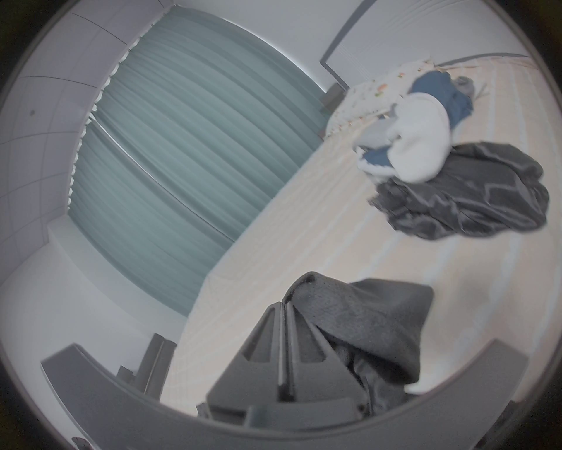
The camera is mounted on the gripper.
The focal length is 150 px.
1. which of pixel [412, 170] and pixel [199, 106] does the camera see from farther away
pixel [199, 106]
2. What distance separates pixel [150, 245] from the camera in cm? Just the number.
144.7
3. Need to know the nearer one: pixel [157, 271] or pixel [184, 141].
pixel [184, 141]
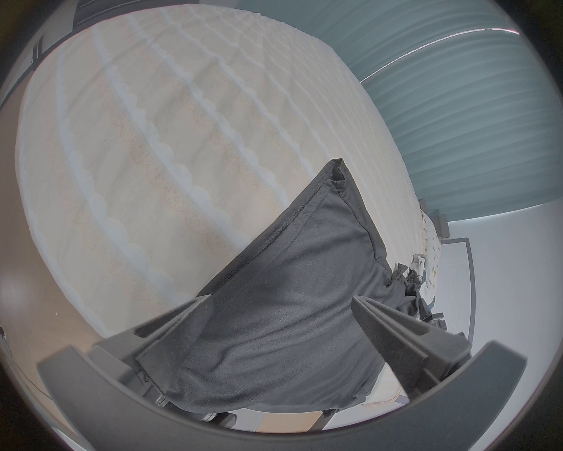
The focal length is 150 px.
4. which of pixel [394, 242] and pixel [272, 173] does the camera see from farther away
pixel [394, 242]
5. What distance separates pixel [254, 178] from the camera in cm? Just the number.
16.7
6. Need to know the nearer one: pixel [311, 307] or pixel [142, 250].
pixel [142, 250]
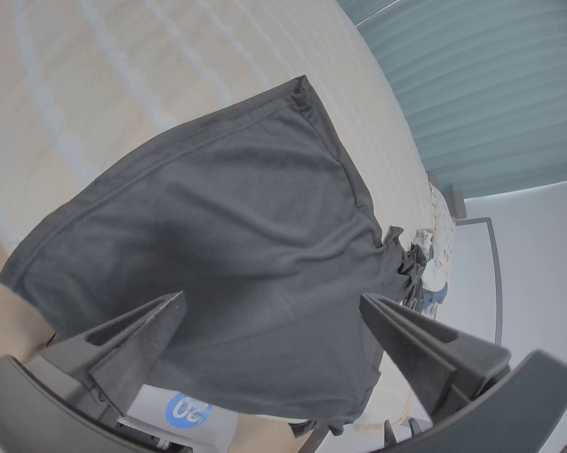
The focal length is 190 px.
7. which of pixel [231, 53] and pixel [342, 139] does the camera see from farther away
pixel [342, 139]
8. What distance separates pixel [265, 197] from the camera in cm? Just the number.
19.7
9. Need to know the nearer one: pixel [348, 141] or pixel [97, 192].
pixel [97, 192]
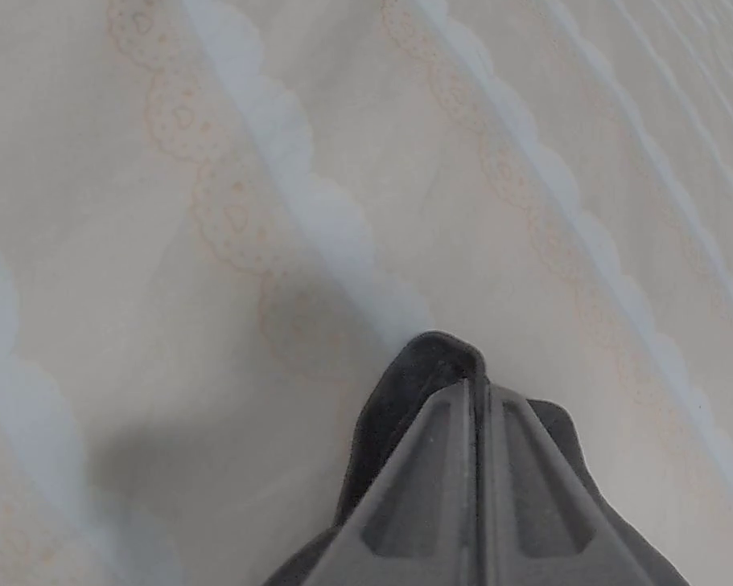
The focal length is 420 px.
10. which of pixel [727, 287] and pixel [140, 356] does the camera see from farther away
pixel [727, 287]
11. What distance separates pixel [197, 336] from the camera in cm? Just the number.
9.0
